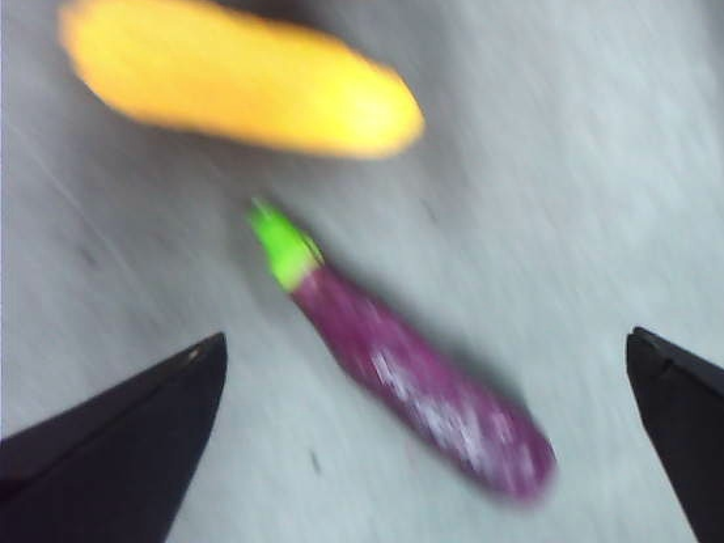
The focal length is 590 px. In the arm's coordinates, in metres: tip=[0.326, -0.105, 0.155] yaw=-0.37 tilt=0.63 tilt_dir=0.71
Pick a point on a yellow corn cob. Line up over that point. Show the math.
Yellow corn cob: at (181, 62)
Going straight down, the gripper lands at: (337, 346)
Offset right in the image ≈ -0.063 m
Offset up in the image ≈ 0.104 m
Image right, in the arm's axes = (cos(yaw), sin(yaw)) = (cos(-0.37), sin(-0.37)) = (0.932, -0.362)
Image up, in the arm's axes = (-sin(yaw), cos(yaw)) = (0.362, 0.932)
Move = offset right · image right + offset up · image up = -0.063 · (0.932, -0.362) + 0.104 · (0.362, 0.932) = (-0.021, 0.120) m
New position = tip + move = (0.326, -0.105) + (-0.021, 0.120) = (0.305, 0.015) m
Distance to move = √((-0.021)² + 0.120²) = 0.122 m
Lined up before the move (within 0.02 m)? 0.122 ≥ 0.02, so no
